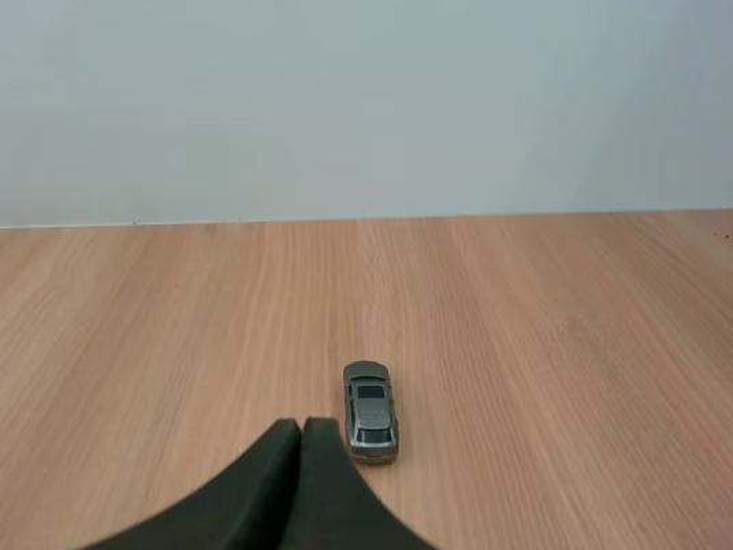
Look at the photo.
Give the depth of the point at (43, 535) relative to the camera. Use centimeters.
23 centimetres
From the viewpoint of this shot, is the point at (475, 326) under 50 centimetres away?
yes
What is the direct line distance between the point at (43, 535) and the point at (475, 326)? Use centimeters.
26 centimetres
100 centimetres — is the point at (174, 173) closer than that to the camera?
yes
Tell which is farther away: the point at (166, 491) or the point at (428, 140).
the point at (428, 140)
